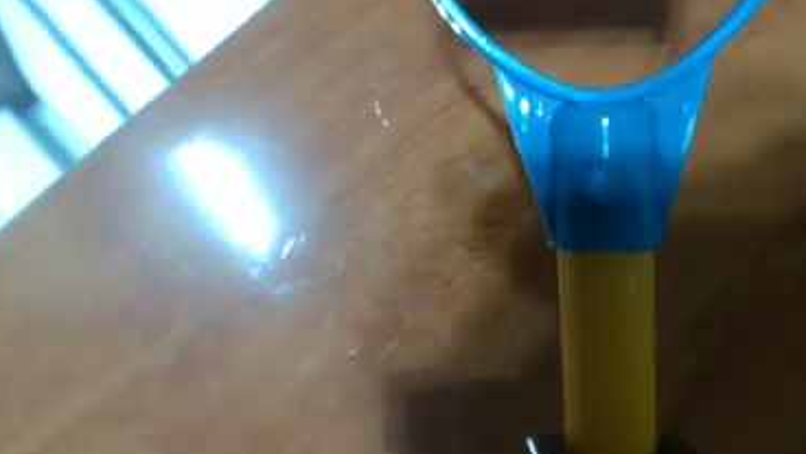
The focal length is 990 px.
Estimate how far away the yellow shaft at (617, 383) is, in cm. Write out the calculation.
Real size ≈ 1.4 cm
Edges: (563, 385), (653, 383)
Apparent size = sqrt((653 - 563)^2 + (385 - 383)^2) = 90 px
Depth = focal length * real size / apparent size = 990 * 1.4 / 90 = 15.4 cm
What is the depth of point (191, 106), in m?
0.330
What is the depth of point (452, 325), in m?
0.341
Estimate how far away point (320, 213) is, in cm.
33.5
